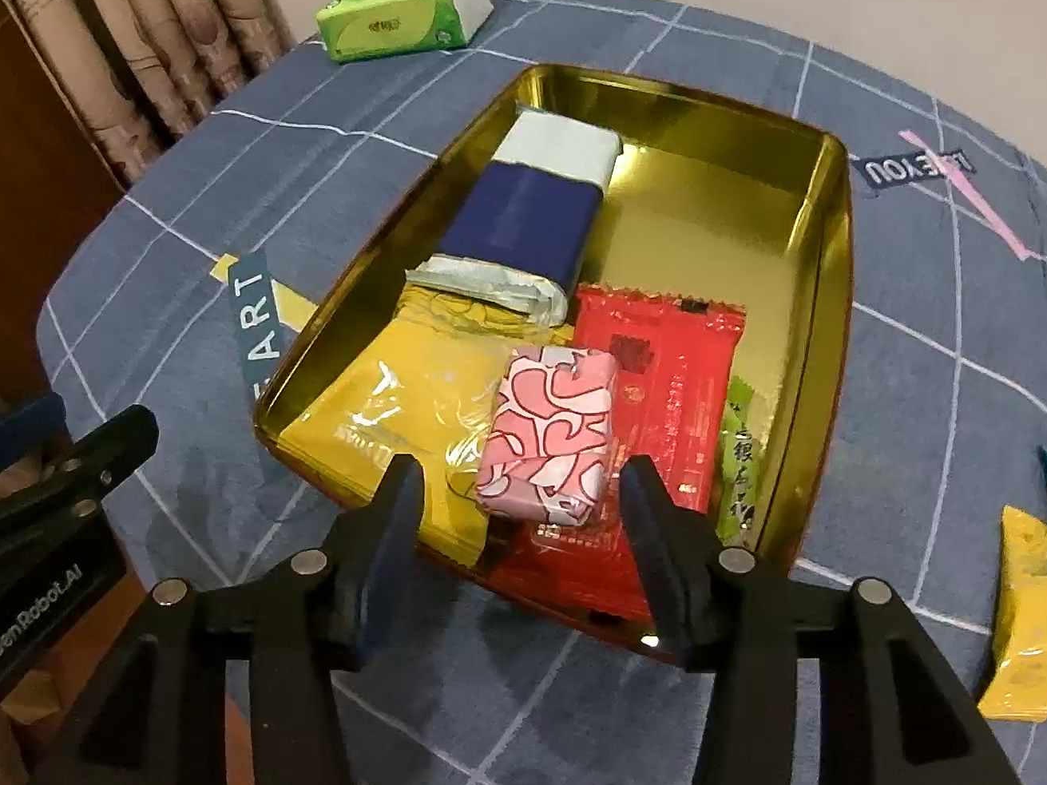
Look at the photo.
Horizontally speaking, is the red packet located at (665, 373) between the yellow pouch located at (395, 390) and the left edge of the image?

no

Would the left-right distance between the green packet located at (739, 460) and the pink patterned packet located at (549, 437) start shrinking if the green packet located at (739, 460) rolled toward the left of the picture?

yes

Suppose the pink patterned packet located at (549, 437) was accidentally set down in the green packet located at (739, 460)'s spot. To return it, should it go right or left in this view?

left

Starting above the yellow pouch located at (395, 390), does the gripper need to move right in the image to reach the red packet located at (665, 373)?

yes

